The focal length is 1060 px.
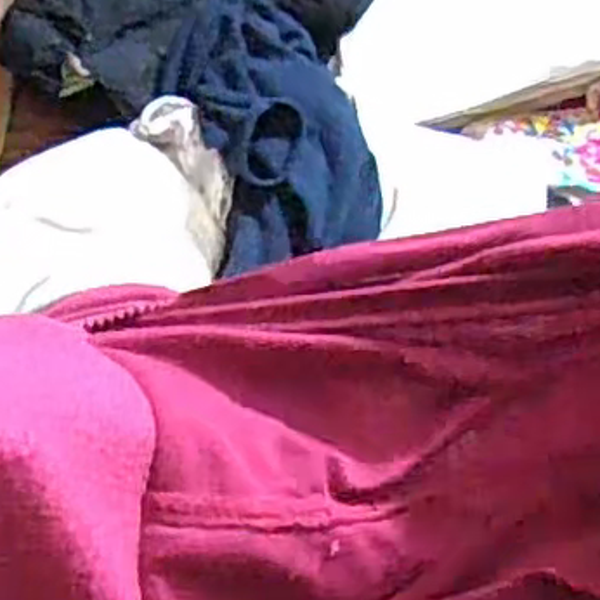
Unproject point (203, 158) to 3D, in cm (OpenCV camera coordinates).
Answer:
(-12.5, -18.6, 140.2)

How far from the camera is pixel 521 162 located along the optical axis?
1.437 meters

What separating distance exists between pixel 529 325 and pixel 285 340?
0.082 metres

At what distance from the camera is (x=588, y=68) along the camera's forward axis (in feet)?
4.721

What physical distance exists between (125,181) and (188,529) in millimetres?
1150

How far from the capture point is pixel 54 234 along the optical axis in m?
1.409

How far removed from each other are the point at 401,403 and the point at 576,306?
0.220 ft

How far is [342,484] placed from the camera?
12.97 inches

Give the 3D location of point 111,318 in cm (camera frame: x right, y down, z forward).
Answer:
(-6.3, 0.6, 36.3)

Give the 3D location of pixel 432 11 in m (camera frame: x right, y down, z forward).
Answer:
(0.187, -0.409, 1.478)

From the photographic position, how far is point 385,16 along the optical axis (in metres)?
1.467

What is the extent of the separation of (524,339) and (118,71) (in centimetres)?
119.0

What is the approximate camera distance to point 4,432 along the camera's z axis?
24.4 cm

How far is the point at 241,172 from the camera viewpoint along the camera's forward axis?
1.328m

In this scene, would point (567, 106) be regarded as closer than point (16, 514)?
No

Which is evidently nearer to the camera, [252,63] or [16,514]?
[16,514]

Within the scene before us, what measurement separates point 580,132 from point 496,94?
13.4 cm

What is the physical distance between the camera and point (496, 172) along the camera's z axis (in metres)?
1.422

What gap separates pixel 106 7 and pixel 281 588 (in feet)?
4.461

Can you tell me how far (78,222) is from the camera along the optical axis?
1.404 metres
